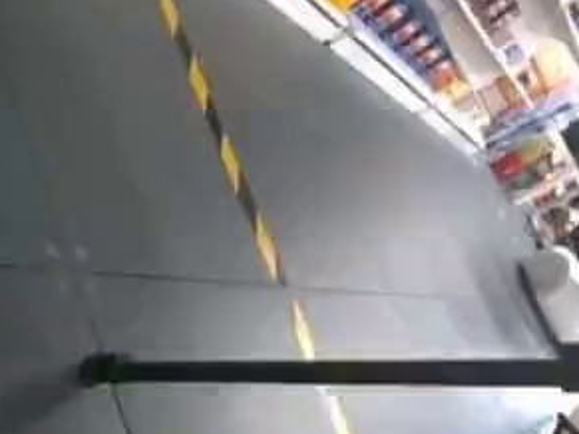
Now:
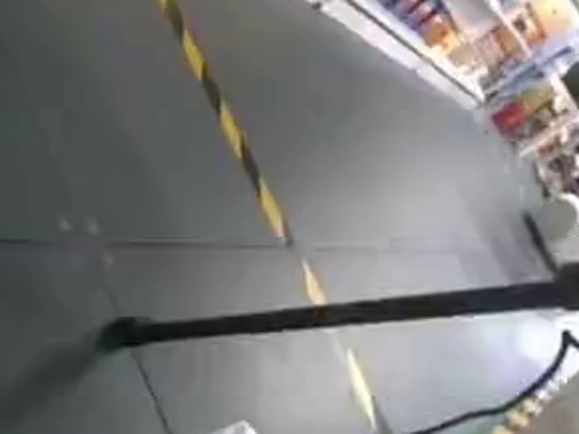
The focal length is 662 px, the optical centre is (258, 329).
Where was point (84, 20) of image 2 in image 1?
[91, 43]
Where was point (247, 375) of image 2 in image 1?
[229, 419]
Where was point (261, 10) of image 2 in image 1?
[271, 45]
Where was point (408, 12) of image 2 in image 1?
[416, 57]
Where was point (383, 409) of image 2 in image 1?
out of view
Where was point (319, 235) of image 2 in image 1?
[312, 276]
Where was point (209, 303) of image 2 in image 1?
[195, 340]
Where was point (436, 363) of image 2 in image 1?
[421, 412]
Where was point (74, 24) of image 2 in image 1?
[80, 46]
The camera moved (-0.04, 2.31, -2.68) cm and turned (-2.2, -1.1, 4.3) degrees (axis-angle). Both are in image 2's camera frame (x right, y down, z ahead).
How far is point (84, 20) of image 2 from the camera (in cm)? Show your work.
Match in image 1: (91, 43)
Lens distortion: small
With the camera's turn undone = (91, 43) rotated by (2.2, 1.1, -4.3) degrees = (80, 27)
Disparity in y = 27 - 20 = 7 px, too small to triangulate
Depth by eye ≈ 108.4 cm
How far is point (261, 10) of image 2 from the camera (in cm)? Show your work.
Match in image 1: (271, 45)
Lens distortion: small
With the camera's turn undone = (271, 45) rotated by (2.2, 1.1, -4.3) degrees = (261, 14)
Disparity in y = 14 - 10 = 4 px, too small to triangulate
Depth by eye ≈ 186.8 cm
